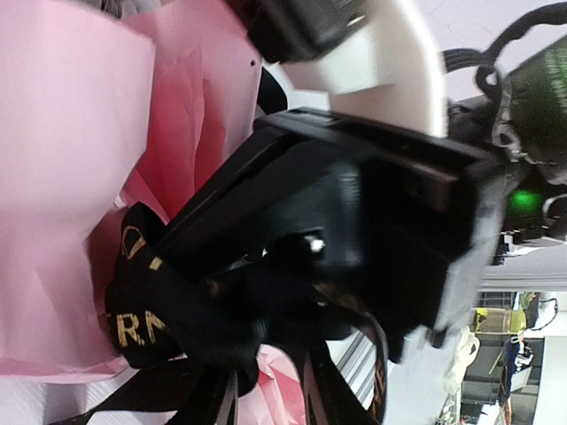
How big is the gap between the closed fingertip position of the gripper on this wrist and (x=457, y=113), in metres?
0.118

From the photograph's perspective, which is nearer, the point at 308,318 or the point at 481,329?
the point at 308,318

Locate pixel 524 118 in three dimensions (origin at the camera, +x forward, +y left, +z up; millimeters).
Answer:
(84, -94, 34)

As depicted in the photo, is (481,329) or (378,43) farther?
(481,329)

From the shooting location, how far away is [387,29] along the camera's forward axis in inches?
2.60

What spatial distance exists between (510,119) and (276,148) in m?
0.093

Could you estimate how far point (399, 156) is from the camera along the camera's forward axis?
7.4cm

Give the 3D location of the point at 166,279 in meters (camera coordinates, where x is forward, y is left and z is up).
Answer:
(0.073, 0.028, -0.019)

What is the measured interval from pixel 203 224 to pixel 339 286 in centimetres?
4.2

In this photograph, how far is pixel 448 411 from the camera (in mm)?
586

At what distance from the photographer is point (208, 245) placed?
0.073 meters

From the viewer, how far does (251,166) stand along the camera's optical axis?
91mm

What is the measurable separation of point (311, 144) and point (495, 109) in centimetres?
8.7

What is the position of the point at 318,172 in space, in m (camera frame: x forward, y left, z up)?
(0.069, -0.010, 0.008)

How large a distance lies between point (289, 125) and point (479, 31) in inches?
22.42

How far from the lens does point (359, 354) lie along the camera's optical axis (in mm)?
306

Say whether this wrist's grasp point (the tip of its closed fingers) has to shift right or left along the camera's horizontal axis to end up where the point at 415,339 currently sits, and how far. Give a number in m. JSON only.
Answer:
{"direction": "right", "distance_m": 0.042}

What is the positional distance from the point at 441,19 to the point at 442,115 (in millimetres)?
562

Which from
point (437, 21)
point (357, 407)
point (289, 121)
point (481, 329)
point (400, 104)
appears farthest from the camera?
point (481, 329)

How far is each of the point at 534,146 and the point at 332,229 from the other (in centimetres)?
9.1

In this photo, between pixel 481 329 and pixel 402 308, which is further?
pixel 481 329

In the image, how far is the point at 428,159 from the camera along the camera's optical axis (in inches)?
2.72

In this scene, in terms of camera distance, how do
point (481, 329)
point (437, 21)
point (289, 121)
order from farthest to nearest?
1. point (481, 329)
2. point (437, 21)
3. point (289, 121)

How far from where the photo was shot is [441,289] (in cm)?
6.5

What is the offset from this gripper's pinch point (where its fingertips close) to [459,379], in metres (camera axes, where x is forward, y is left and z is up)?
(0.503, -0.477, -0.397)

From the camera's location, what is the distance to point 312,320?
3.62 inches

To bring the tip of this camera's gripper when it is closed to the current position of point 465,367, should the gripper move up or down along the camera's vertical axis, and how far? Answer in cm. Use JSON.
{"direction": "down", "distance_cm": 39.0}
